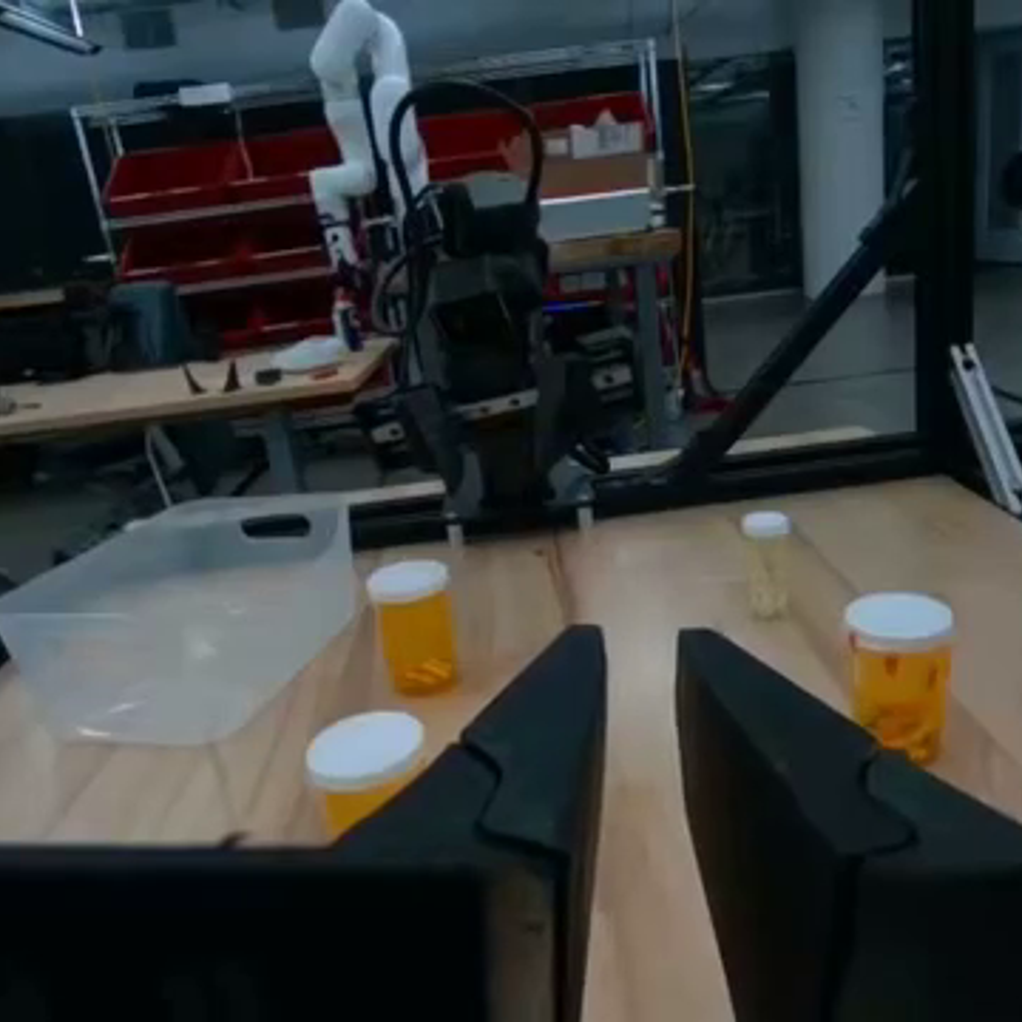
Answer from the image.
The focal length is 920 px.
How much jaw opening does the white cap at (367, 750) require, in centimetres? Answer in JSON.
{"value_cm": 4}
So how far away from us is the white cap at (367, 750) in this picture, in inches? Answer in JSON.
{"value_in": 14}
